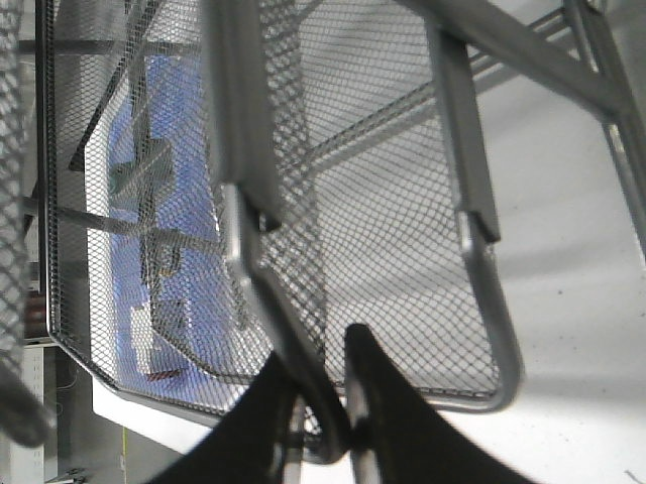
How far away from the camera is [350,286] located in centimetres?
26.4

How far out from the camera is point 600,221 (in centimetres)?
16.4

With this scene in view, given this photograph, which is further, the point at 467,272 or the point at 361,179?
the point at 361,179

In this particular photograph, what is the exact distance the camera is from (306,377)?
8.6 centimetres

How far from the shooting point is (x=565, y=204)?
6.83 inches

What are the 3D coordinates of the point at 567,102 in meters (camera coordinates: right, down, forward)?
(0.086, -0.044, 0.173)

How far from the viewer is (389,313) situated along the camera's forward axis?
0.244 metres

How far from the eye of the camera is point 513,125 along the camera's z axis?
0.623 ft

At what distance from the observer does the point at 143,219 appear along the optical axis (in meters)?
0.286

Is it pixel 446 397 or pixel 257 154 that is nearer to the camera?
pixel 257 154

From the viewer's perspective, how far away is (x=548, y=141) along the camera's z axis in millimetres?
179

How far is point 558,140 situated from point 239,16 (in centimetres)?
13.3

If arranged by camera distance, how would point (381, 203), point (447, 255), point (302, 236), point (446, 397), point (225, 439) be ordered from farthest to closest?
point (381, 203)
point (447, 255)
point (446, 397)
point (302, 236)
point (225, 439)

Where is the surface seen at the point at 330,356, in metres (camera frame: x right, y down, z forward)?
(0.006, 0.068, 0.270)

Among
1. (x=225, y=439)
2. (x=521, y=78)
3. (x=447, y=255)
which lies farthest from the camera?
(x=447, y=255)

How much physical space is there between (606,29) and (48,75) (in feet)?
0.909

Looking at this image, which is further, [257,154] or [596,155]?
[596,155]

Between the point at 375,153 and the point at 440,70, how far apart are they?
12.7 cm

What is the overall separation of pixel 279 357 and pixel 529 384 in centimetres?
12.9

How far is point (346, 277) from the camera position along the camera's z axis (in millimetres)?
266

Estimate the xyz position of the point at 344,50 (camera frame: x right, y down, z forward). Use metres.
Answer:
(0.013, -0.094, 0.261)

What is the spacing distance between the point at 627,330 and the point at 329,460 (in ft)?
0.377

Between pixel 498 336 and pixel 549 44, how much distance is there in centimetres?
7.4
